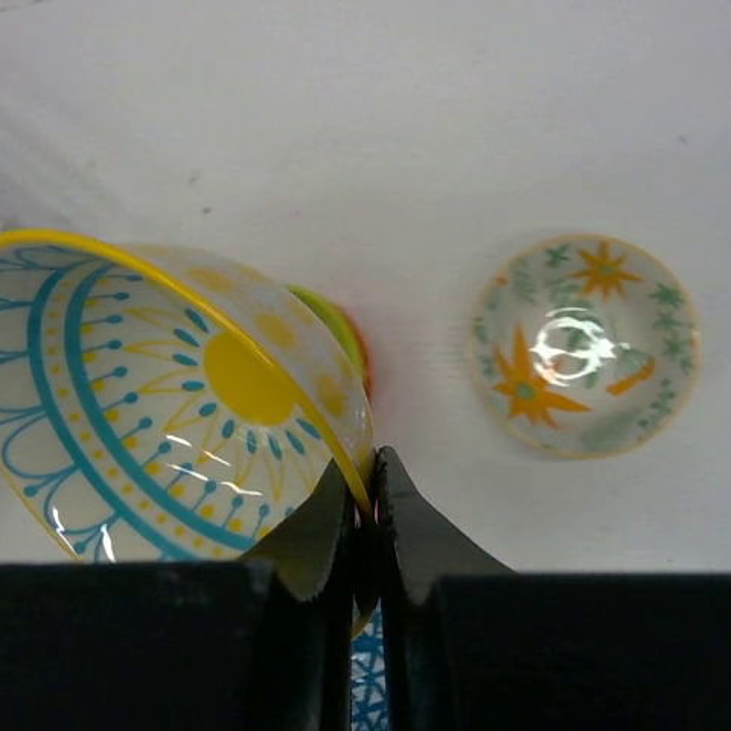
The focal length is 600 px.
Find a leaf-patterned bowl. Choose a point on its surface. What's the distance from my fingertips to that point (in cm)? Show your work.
Where the fingertips would meet: pixel (369, 447), depth ≈ 14.9 cm
Leaf-patterned bowl: pixel (584, 328), depth ≈ 36.6 cm
Forward = object depth − fingertip depth = 36.6 − 14.9 = 21.7 cm
Right of the fingertips ≈ 12.9 cm
Down from the fingertips ≈ -4.6 cm
Straight-line distance = √(forward² + right² + down²) = √(21.7² + 12.9² + (-4.6)²) = 25.7 cm
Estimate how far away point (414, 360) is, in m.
0.394
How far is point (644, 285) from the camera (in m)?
0.327
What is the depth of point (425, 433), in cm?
39.0
